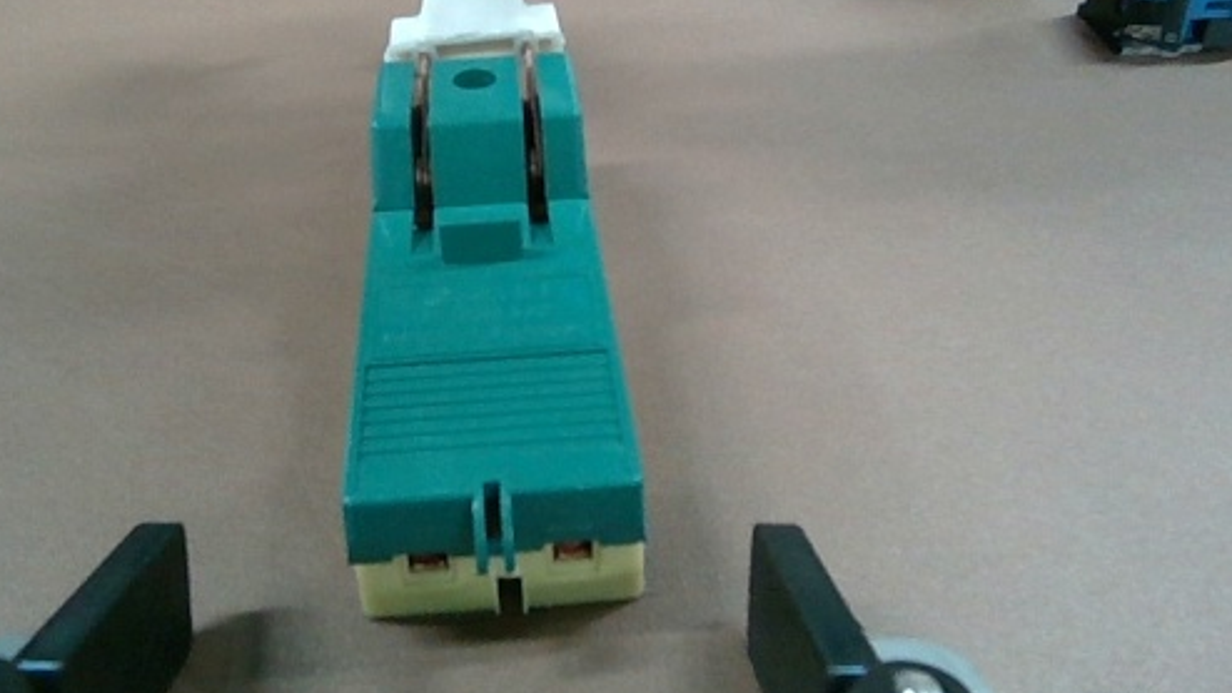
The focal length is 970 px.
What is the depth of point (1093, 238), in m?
0.224
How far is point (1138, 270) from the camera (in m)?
0.214
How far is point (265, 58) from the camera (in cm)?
31.7
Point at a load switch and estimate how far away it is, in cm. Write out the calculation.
Location: (487, 360)
Edge pixels: (362, 301), (606, 290)
Size in pixels = √((606 − 362)² + (301 − 290)²) = 244 px
Physical size ≈ 4.2 cm
Distance = focal length × physical size / size in pixels = 970 × 4.2 / 244 = 16.7 cm
